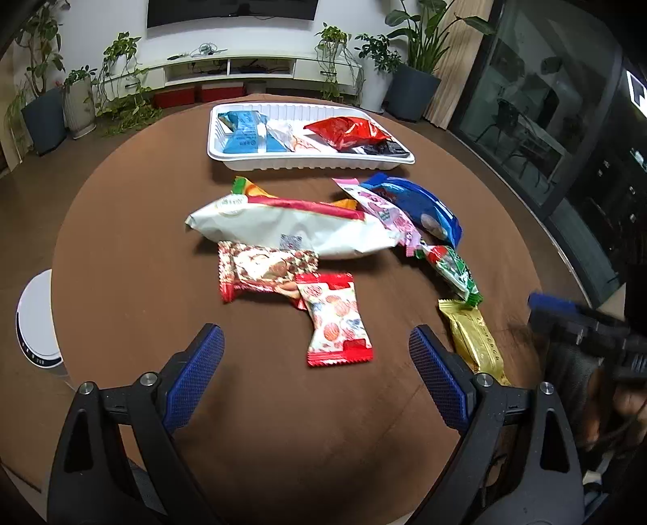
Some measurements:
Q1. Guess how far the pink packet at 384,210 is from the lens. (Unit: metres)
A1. approximately 0.254 m

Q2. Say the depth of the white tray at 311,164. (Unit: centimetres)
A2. approximately 31.3 cm

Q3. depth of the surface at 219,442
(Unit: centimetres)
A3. approximately 12.3 cm

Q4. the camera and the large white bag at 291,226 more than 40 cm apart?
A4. no

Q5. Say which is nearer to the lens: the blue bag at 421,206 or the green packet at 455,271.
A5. the green packet

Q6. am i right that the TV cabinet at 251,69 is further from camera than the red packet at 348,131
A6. yes

